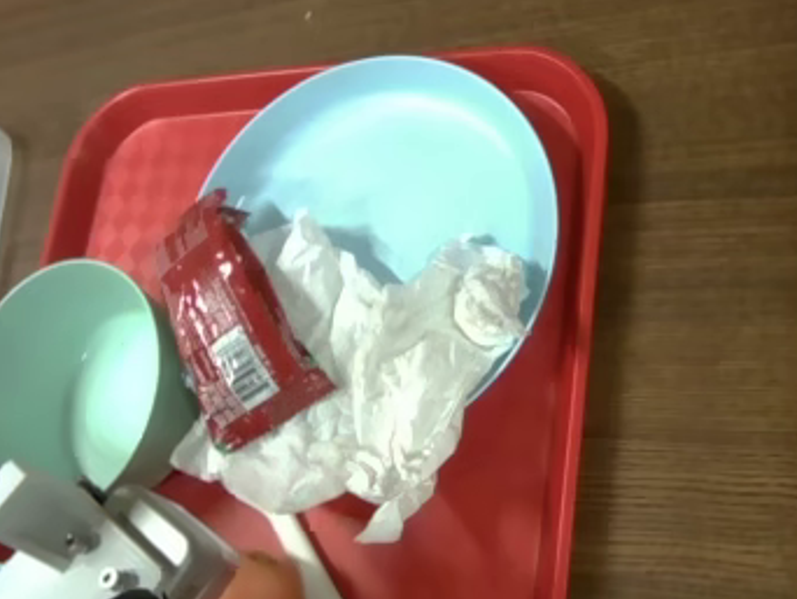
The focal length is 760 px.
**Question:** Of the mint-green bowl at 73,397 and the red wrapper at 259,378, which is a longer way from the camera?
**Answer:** I think the mint-green bowl.

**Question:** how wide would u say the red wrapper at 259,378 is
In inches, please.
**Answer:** Close to 1.8 in.

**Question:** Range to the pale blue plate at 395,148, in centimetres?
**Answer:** It's about 35.7 cm away.

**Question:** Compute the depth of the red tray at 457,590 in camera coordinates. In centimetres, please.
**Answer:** About 30.2 cm from the camera.

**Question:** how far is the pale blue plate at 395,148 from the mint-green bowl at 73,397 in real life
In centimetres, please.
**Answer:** The distance is about 20.9 cm.

